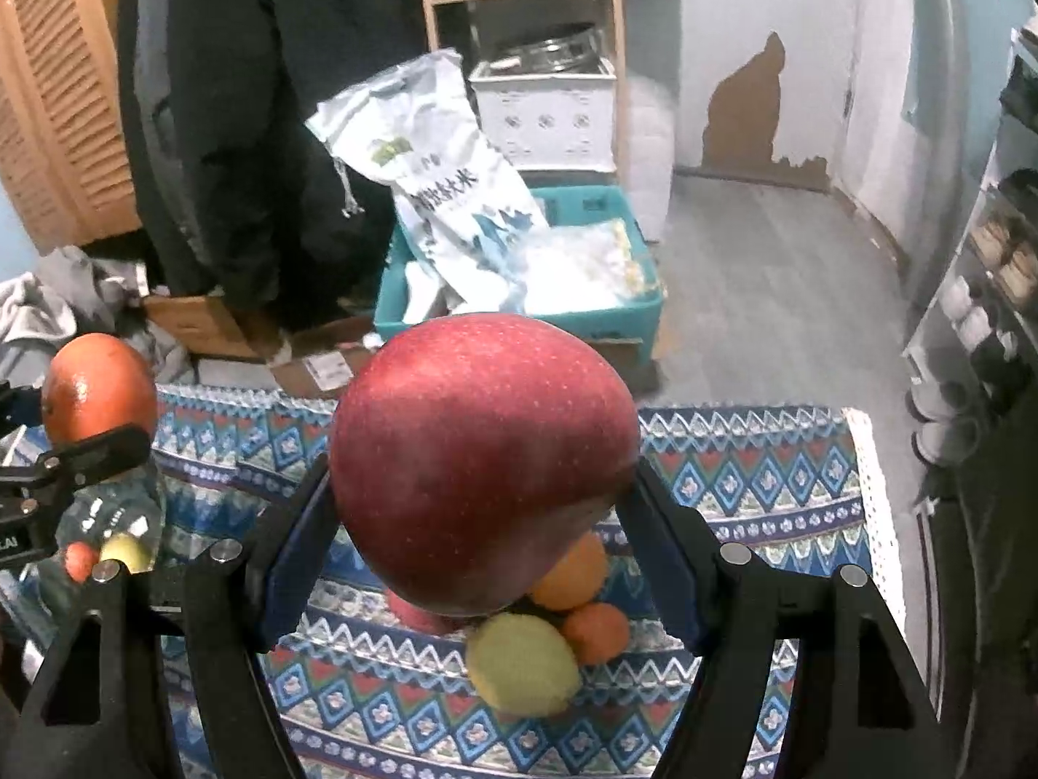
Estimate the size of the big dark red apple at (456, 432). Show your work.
Real size ≈ 6.0 cm
Edges: (377, 353), (568, 546)
Size in the image = √((568 - 377)² + (546 - 353)²) = 272 px
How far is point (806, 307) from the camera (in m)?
0.921
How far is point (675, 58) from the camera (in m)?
0.770
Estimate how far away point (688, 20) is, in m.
1.008
